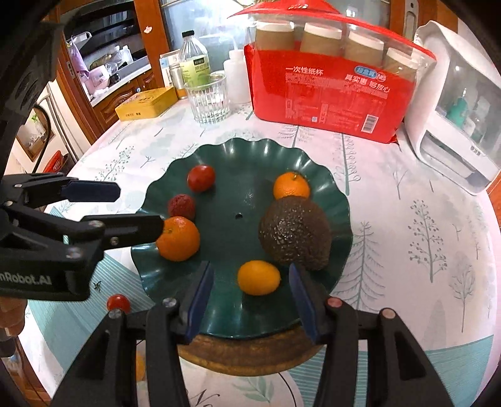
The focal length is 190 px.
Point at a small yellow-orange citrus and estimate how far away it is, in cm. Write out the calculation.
Pixel: (258, 278)
Endpoints: (237, 278), (281, 278)
Size in the image = 281 − 237 = 44 px
True size ≈ 3.7 cm
Distance from the camera = focal length × true size ÷ size in the image = 190 × 3.7 ÷ 44 = 16.0 cm
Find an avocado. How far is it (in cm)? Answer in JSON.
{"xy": [295, 233], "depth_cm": 14.5}
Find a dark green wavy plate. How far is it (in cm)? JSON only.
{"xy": [247, 156], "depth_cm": 25.3}
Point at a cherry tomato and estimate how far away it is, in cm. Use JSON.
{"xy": [118, 303], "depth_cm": 14.9}
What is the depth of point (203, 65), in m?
0.344
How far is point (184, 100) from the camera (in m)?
0.433
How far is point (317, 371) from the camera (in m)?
0.125
